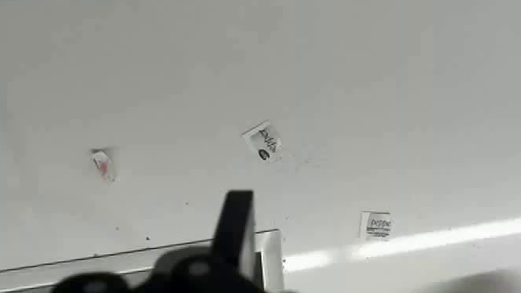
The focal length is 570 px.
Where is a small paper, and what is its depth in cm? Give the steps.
Position in the image: (262, 137)
Opposite edges: (256, 127), (275, 160)
Size in the image = √((275 − 256)² + (160 − 127)²) = 38 px
Real size ≈ 3.2 cm
Depth = focal length × real size / size in the image = 570 × 3.2 / 38 = 48.0 cm
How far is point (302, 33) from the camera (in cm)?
46.5
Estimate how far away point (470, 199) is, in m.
0.536
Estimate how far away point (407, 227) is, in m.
0.527
